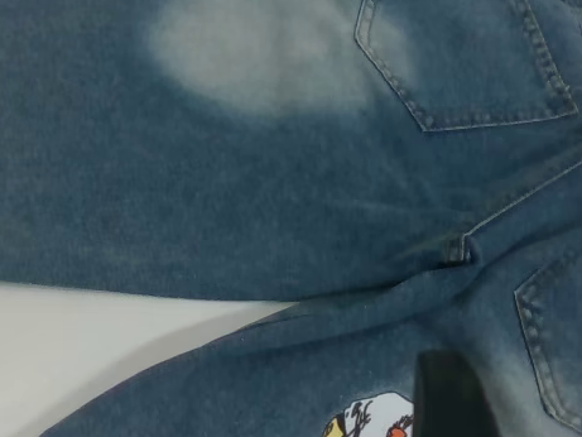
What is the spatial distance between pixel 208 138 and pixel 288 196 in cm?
3.3

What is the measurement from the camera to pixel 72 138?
24.7 cm

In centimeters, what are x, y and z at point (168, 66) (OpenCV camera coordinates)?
(-4.2, -5.2, 26.7)

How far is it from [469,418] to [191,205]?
0.161m

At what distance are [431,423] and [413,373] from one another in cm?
14.7

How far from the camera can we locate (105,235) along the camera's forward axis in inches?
9.35

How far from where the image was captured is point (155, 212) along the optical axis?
245mm

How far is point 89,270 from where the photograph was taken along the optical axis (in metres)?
0.232

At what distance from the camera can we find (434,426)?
3.97 inches

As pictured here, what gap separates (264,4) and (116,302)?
125mm

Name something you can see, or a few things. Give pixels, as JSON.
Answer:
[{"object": "printed leg", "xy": [255, 421]}]

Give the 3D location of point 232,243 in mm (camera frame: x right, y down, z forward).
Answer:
(-19, 8, 250)

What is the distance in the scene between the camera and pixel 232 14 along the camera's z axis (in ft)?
0.923

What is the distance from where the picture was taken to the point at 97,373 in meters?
0.222

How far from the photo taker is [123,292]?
232mm
